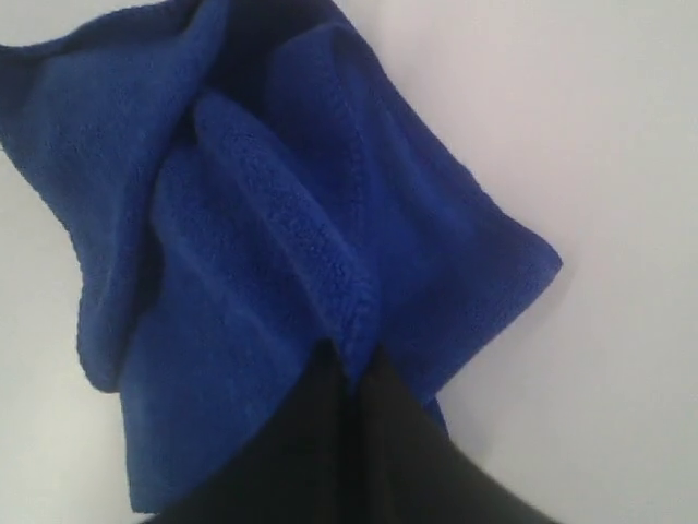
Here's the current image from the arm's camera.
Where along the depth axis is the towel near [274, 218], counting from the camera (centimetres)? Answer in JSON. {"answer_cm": 16.6}
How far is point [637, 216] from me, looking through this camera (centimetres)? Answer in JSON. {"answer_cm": 21.0}
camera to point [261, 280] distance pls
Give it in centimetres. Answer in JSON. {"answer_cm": 18.0}
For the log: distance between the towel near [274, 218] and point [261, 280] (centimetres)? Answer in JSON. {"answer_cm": 2.5}
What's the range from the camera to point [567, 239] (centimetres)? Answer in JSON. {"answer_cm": 21.3}
